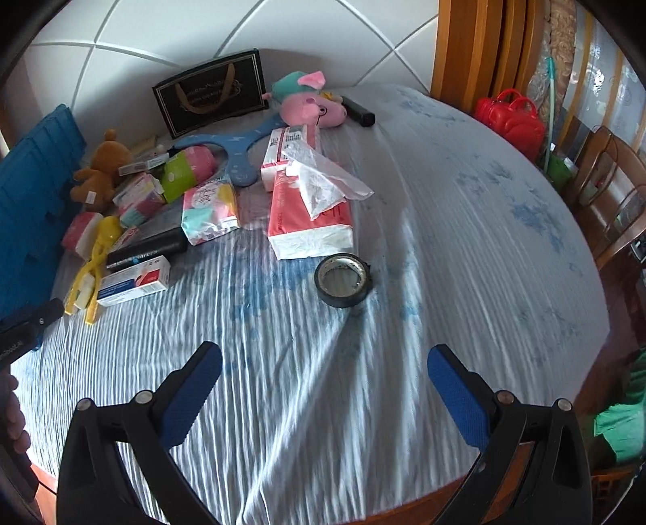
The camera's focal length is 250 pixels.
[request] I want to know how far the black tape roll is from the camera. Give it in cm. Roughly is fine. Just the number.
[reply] 26
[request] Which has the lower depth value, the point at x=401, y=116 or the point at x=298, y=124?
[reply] point at x=298, y=124
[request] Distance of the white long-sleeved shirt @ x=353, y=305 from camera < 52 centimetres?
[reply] not in the image
